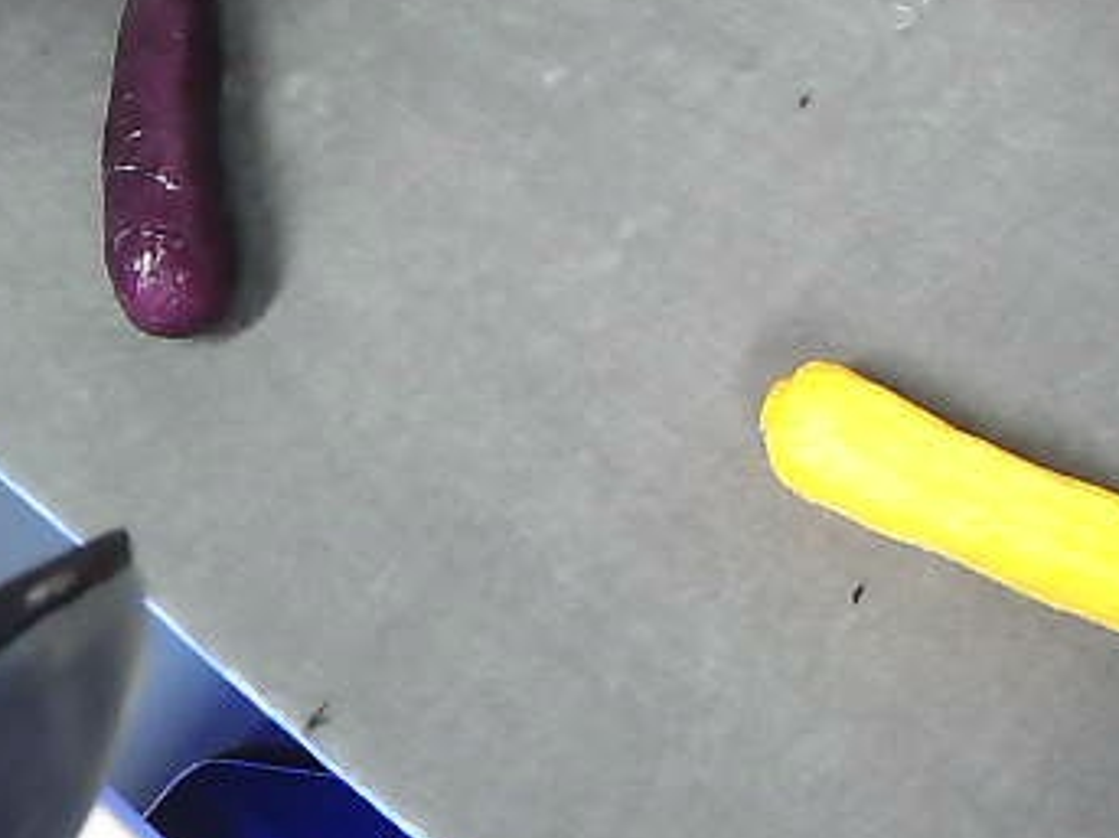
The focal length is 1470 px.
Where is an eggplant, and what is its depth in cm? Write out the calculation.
Position in the image: (168, 242)
Edges: (107, 125), (217, 121)
Apparent span = sqrt((217 - 107)**2 + (125 - 121)**2) = 110 px
Real span ~ 3.4 cm
Depth = focal length * real span / apparent span = 1470 * 3.4 / 110 = 45.4 cm
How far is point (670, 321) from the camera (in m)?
0.464
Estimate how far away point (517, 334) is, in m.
0.468
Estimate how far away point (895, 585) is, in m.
0.426
